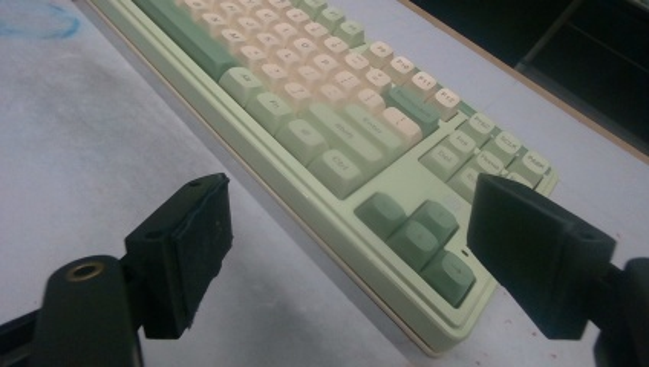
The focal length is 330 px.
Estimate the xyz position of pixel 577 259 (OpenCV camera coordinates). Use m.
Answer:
(0.052, 0.016, 0.068)

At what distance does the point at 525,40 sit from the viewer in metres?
1.413

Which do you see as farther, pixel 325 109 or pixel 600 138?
pixel 600 138

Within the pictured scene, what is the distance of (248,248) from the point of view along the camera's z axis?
0.146m

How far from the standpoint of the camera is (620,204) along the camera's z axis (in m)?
0.279

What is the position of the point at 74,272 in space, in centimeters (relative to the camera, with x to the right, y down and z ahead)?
(-4.8, 1.7, 6.4)

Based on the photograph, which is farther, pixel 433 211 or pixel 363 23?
pixel 363 23

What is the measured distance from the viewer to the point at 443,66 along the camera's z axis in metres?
0.343

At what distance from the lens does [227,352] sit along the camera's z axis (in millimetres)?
117

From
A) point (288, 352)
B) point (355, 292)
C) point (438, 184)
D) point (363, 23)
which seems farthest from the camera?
point (363, 23)

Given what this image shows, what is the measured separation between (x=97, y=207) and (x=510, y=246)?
15.0 centimetres

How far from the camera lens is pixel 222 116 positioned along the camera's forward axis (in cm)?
16.7

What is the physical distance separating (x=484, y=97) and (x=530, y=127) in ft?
0.170

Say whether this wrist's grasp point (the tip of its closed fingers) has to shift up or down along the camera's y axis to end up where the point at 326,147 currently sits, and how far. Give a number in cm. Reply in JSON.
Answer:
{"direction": "up", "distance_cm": 2.4}

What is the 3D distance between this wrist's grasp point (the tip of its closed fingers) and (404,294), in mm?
49

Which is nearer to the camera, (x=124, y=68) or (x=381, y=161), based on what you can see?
(x=381, y=161)

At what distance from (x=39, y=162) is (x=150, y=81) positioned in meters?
0.075

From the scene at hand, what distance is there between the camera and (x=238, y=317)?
126 mm

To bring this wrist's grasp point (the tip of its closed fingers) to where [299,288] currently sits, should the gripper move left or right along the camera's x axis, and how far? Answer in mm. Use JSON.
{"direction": "left", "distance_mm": 19}

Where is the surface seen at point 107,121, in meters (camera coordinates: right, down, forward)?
(-0.108, -0.031, 0.165)

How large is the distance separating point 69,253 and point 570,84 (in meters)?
1.725

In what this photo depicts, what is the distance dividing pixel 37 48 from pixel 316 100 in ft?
0.510

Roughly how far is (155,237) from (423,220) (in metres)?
0.116

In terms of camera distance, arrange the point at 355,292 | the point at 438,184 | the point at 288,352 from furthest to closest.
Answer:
the point at 438,184 > the point at 355,292 > the point at 288,352

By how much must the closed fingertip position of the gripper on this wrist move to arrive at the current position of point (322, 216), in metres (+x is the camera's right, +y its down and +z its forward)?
(-0.010, 0.008, 0.035)

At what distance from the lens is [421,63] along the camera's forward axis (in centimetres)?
33.2

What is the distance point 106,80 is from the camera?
182mm
